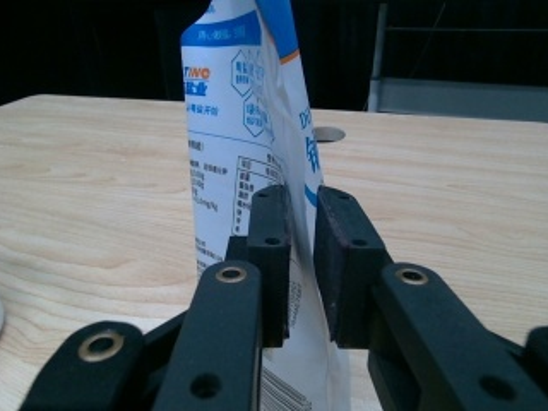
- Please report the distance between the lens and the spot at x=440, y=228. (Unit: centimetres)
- Roughly 26.2 centimetres.
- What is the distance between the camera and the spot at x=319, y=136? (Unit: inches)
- Roughly 16.4 inches.
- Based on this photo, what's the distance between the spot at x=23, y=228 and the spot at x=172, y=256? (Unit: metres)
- Roughly 0.137 metres.
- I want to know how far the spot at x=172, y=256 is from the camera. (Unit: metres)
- Roughly 0.255 metres.
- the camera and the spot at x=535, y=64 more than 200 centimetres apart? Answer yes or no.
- No.
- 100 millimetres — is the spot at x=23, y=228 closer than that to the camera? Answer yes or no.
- No.
